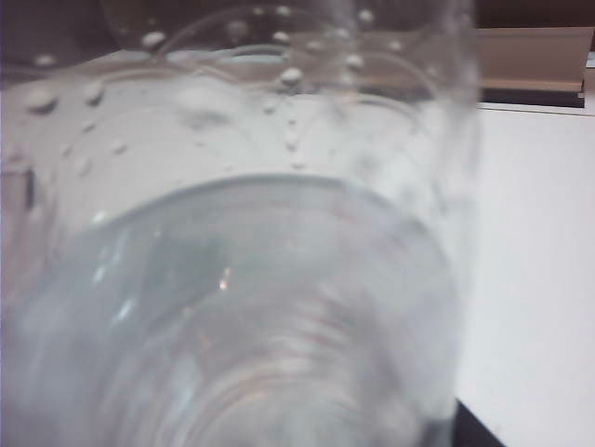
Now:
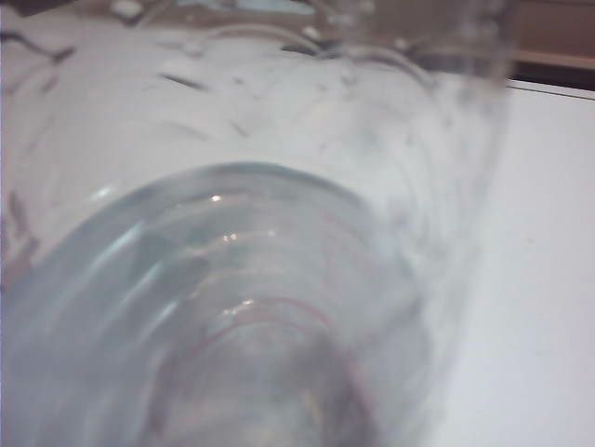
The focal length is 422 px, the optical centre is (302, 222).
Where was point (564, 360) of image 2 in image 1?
[492, 303]
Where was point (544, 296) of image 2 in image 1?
[478, 259]
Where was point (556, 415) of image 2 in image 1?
[484, 342]
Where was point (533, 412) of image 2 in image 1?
[464, 340]
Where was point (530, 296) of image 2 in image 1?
[466, 260]
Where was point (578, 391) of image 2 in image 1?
[503, 324]
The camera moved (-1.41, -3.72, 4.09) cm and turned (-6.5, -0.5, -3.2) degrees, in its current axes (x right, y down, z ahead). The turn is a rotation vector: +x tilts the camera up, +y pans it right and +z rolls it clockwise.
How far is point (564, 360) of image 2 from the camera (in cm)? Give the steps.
Match in image 1: (492, 303)
Lens distortion: small
With the camera's turn undone = (492, 303) rotated by (6.5, 0.5, 3.2) degrees = (490, 265)
Shift in y = 265 − 360 = -95 px
Pixels from centre = 265 − 222 = 43 px
Depth = (focal length × move down − pixels from centre × move ahead) / shift = (422 × (-3.72) − 43 × 4.09) / (-95) = (-1569.84 − 175.87) / (-95) = -1745.71 / (-95) = 18.4 cm
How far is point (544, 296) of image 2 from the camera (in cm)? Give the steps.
Match in image 1: (478, 259)
Lens distortion: small
With the camera's turn undone = (478, 259) rotated by (6.5, 0.5, 3.2) degrees = (480, 221)
Shift in y = 221 − 296 = -75 px
Pixels from centre = 221 − 222 = -1 px
Depth = (focal length × move down − pixels from centre × move ahead) / shift = (422 × (-3.72) − (-1) × 4.09) / (-75) = (-1569.84 − (-4.09)) / (-75) = -1565.75 / (-75) = 20.9 cm
